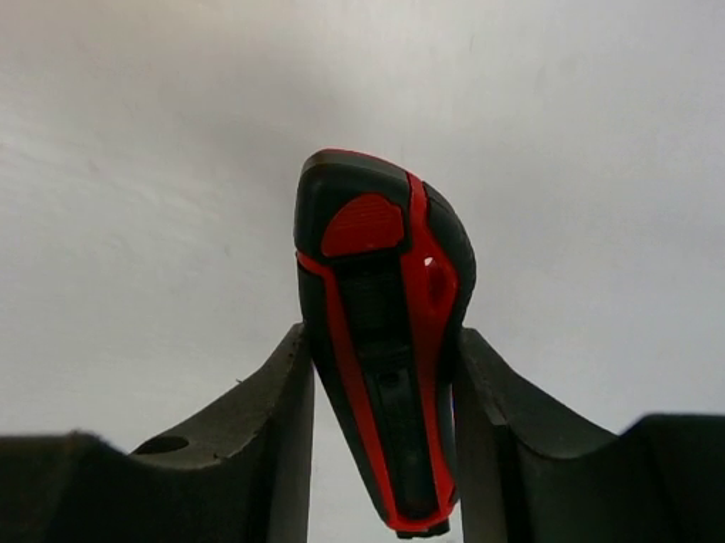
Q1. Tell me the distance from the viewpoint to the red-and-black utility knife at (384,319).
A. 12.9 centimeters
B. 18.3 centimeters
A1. A

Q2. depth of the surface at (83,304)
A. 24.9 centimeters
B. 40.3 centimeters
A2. A

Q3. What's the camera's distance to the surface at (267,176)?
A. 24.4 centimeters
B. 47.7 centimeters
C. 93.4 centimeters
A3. A

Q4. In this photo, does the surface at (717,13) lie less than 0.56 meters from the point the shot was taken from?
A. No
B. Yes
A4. B

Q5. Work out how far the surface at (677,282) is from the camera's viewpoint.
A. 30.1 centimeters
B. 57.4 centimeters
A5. A

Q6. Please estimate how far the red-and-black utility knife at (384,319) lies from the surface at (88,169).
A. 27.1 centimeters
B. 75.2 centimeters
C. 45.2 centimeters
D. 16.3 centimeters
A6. D

